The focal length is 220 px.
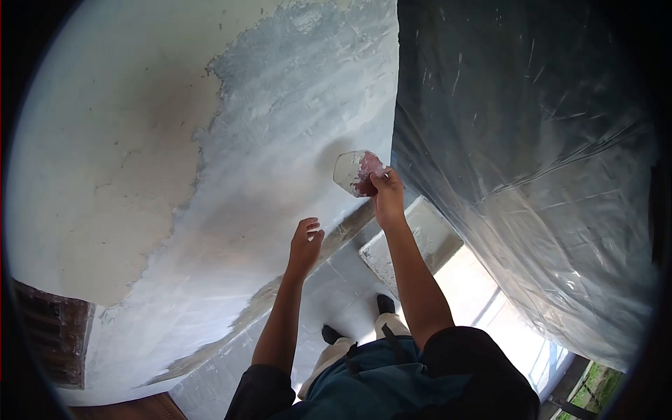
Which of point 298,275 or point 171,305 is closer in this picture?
point 298,275

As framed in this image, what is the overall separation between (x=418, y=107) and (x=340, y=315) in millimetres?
1152

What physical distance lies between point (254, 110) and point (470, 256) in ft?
4.95

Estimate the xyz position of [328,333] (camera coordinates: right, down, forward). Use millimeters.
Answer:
(-42, 722, 1177)

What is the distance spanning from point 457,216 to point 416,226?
33.3 cm

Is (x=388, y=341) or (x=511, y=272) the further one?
(x=511, y=272)

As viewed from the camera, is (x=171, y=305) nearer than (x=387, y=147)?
Yes

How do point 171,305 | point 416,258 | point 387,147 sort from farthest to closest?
1. point 387,147
2. point 171,305
3. point 416,258

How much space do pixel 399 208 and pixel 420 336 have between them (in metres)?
0.25

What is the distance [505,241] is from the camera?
2.362 feet

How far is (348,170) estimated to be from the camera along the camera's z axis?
441mm

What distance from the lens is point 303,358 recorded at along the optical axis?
1143mm

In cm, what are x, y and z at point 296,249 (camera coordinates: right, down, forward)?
(-7.8, 6.8, 42.1)

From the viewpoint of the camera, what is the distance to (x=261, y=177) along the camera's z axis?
1.328 ft

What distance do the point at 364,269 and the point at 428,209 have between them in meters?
0.60

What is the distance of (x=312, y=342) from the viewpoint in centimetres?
117.7

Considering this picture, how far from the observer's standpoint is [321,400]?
0.945ft

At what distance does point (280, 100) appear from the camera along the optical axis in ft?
0.98

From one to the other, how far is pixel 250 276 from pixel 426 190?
36.96 inches

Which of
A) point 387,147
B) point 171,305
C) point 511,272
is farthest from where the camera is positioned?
point 511,272

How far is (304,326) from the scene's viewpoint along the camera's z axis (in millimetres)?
1232

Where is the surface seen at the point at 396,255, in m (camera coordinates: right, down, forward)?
(0.116, 0.076, 0.390)

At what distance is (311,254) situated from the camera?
1.343 feet
